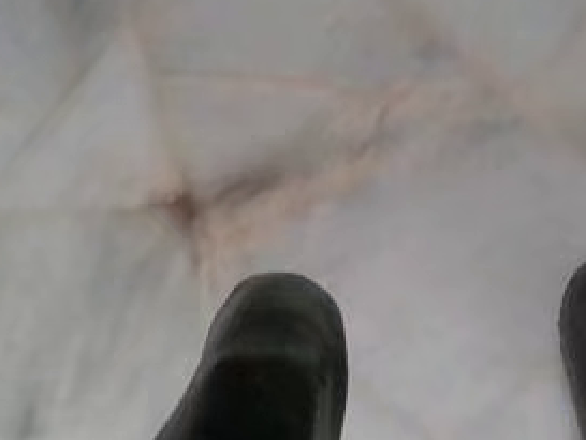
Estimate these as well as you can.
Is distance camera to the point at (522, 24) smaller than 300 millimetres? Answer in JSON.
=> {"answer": false}
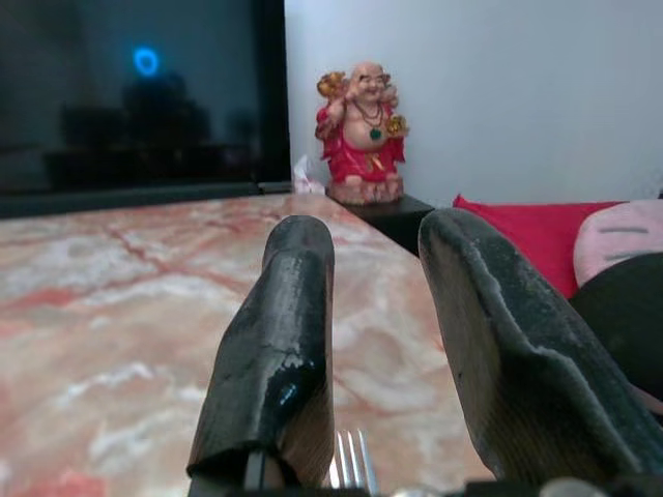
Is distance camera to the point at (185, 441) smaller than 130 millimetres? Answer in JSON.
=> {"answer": false}
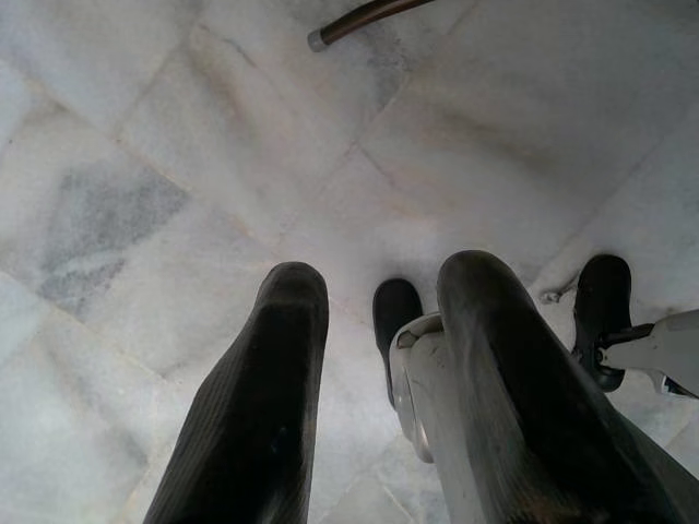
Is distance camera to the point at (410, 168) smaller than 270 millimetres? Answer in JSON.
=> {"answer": false}
